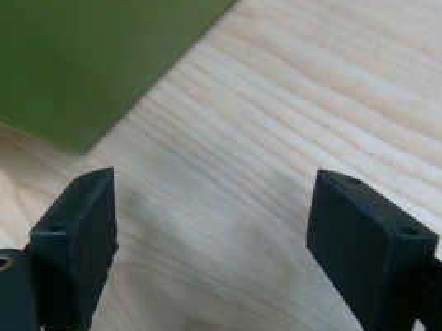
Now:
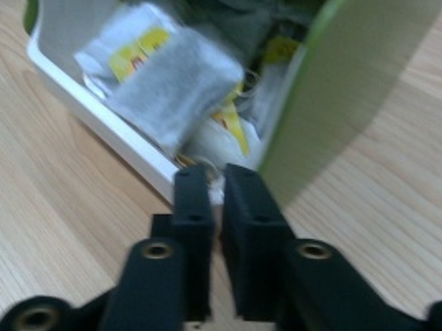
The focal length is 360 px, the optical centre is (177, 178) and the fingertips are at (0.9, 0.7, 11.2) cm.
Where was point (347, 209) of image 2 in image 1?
[209, 105]
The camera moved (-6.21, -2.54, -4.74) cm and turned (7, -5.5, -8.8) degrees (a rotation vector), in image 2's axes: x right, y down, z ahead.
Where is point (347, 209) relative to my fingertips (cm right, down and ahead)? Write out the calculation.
Match in image 1: (209, 105)
Lens distortion: small
With the camera's turn undone = (209, 105) rotated by (-7, 5.5, 8.8) degrees = (251, 157)
Parallax in x = 251 - 347 = -96 px
Pixels from centre = 251 - 177 = 74 px
Depth = (focal length × move right - pixels from centre × move ahead) / parallax = (360 × (-6.21) - 74 × (-4.74)) / (-96) = (-2235.6 - (-350.76)) / (-96) = -1884.84 / (-96) = 19.6 cm
Right of the camera = (x - centre x) × depth / focal length = (347 - 177) × 19.6 / 360 = 9.3 cm
Down from the camera = (y - centre y) × depth / focal length = (209 - 178) × 19.6 / 360 = 1.7 cm
From the fingertips = (right, down, depth) - fingertips = (9.3, 1.7, 19.6) - (0.9, 0.7, 11.2) = (8.4, 1.0, 8.4) cm
Between the fingers? no
